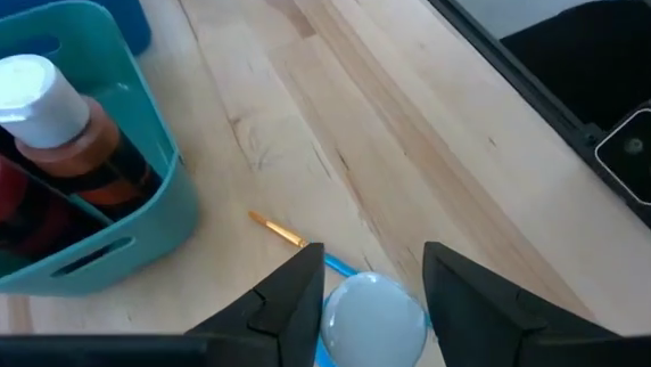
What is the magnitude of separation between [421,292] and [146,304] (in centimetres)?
14.2

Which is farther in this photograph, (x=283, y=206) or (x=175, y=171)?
(x=283, y=206)

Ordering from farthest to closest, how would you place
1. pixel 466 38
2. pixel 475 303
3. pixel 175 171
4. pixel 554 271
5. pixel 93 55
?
pixel 466 38
pixel 93 55
pixel 554 271
pixel 175 171
pixel 475 303

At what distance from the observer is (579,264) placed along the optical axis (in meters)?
0.190

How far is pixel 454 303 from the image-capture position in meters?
0.082

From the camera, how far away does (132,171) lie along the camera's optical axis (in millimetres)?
172

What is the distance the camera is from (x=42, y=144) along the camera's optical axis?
0.139 m

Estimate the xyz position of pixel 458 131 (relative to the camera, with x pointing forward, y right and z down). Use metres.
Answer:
(0.235, 0.086, -0.033)

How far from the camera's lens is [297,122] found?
244 millimetres

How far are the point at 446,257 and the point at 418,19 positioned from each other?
24.8cm

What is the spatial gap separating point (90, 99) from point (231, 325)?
132 millimetres

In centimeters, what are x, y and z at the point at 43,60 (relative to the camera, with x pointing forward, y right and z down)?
(13.4, -9.9, -4.3)

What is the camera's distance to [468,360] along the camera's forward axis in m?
0.076

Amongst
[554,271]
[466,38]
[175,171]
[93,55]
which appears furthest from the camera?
[466,38]

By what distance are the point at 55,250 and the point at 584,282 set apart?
26.2 centimetres

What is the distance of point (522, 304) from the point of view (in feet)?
0.215

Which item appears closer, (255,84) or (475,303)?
(475,303)

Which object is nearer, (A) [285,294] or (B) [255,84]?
(A) [285,294]

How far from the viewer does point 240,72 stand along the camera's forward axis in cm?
26.8

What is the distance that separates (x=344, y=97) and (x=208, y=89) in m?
0.094

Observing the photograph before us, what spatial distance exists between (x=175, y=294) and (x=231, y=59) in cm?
16.8

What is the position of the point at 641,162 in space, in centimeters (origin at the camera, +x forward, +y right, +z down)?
(18.6, 16.8, -1.1)

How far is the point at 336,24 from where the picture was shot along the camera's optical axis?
28.8cm
